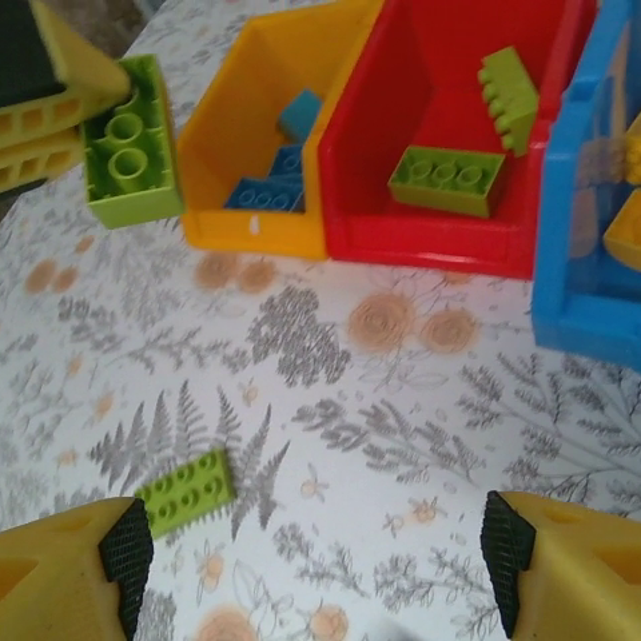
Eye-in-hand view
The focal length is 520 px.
### From the viewpoint of someone standing in front of the camera but facing toward the lens, on which side, right or left, does the green brick at (196, 488) sit relative to the green lego at (456, 180)?
right

### If the camera photo were rotated 180 degrees, which side of the green brick at (196, 488) would the green lego at (456, 180) appear on: left or right?
left

